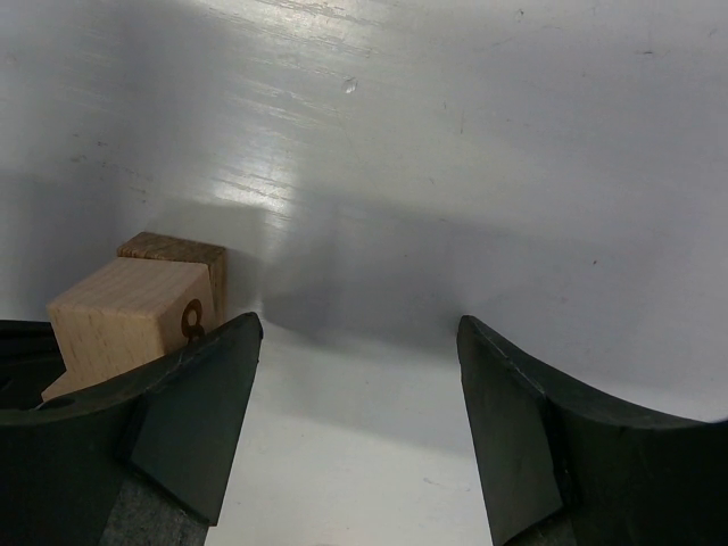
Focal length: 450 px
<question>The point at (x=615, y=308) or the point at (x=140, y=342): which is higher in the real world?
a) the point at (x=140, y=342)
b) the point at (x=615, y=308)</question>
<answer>a)</answer>
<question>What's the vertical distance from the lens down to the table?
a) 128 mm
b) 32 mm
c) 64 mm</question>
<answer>a)</answer>
